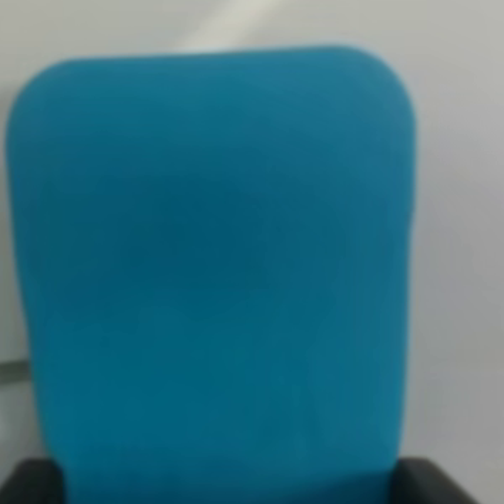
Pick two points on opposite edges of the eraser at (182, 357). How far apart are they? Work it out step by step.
Physical size ≈ 5.0 cm
Opposite edges: (32, 357), (405, 357)
Size in pixels = 405 - 32 = 373 px
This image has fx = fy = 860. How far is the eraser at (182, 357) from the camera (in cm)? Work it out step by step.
Distance = focal length × physical size / size in pixels = 860 × 5.0 / 373 = 11.5 cm
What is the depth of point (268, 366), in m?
0.12
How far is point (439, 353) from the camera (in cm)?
13.5
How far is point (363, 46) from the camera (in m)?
0.13
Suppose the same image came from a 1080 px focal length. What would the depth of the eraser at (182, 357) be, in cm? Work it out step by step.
Distance = focal length × physical size / size in pixels = 1080 × 5.0 / 373 = 14.5 cm
